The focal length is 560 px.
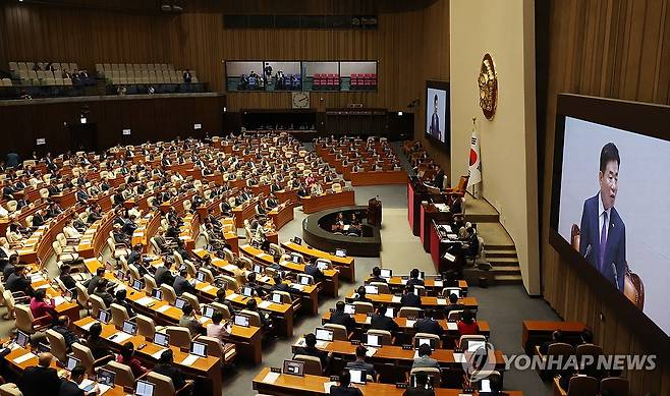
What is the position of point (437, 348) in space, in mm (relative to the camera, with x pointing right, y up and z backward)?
(1620, -2385, -8812)

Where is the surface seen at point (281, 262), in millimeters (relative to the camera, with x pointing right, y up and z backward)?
(-1331, -1597, -13859)

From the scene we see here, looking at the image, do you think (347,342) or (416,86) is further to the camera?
(416,86)

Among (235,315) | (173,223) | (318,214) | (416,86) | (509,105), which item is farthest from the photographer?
(416,86)

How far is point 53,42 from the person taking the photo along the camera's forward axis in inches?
1224

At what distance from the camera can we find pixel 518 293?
1288 cm

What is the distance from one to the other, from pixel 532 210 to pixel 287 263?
5.89 meters

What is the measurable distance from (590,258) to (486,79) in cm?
797

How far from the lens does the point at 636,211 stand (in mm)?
7508

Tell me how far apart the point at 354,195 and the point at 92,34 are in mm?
20237

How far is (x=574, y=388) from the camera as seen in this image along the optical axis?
7.33 metres

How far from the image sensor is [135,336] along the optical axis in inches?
352

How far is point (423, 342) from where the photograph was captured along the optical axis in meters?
8.83

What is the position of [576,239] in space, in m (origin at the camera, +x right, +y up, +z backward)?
(4.23, -0.73, -9.75)

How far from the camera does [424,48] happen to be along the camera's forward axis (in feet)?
114

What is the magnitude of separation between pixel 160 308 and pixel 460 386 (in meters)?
5.60

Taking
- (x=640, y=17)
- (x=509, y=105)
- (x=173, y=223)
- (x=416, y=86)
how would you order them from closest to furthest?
(x=640, y=17) → (x=509, y=105) → (x=173, y=223) → (x=416, y=86)

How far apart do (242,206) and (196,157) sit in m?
8.58

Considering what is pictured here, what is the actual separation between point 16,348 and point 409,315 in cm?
648

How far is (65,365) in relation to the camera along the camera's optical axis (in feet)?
26.8

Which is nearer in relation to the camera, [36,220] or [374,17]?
[36,220]

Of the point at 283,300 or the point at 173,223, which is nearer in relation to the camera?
the point at 283,300

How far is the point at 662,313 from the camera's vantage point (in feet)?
22.4
